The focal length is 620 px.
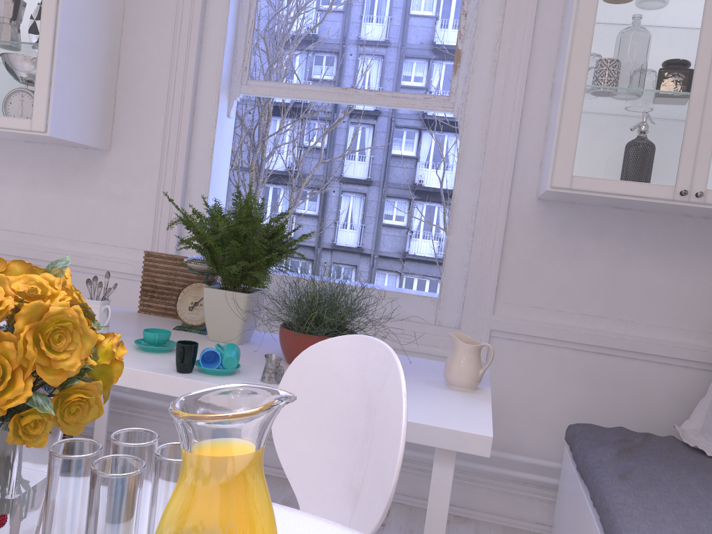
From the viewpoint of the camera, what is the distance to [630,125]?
1878 millimetres

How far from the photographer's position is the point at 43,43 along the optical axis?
7.45 ft

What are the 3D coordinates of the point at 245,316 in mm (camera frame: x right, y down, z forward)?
(-352, 156, 1958)

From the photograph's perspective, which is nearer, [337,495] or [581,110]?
[337,495]

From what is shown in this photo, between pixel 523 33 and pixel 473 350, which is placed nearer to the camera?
pixel 473 350

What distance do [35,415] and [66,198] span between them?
2441 millimetres

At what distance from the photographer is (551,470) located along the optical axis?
2.35 m

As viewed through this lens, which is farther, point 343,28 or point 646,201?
point 343,28

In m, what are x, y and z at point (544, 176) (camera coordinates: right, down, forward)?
(0.64, -0.31, 2.09)

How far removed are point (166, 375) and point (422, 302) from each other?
1182 millimetres

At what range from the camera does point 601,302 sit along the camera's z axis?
7.51 ft

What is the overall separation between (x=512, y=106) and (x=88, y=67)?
167cm

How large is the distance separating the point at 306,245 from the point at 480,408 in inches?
176

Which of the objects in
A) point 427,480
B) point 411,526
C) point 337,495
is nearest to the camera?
point 337,495

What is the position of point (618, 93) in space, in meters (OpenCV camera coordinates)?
(0.80, -0.53, 1.88)

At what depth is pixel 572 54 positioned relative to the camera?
6.24ft

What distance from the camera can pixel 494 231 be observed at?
2.35 meters

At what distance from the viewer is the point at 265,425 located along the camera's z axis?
528 millimetres

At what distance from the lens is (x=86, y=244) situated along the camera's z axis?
8.89 ft

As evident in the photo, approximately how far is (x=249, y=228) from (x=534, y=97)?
1203 millimetres

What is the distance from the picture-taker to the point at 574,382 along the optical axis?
2.32 m

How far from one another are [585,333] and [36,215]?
2377 mm

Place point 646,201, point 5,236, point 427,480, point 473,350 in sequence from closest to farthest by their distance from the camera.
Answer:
1. point 473,350
2. point 646,201
3. point 427,480
4. point 5,236
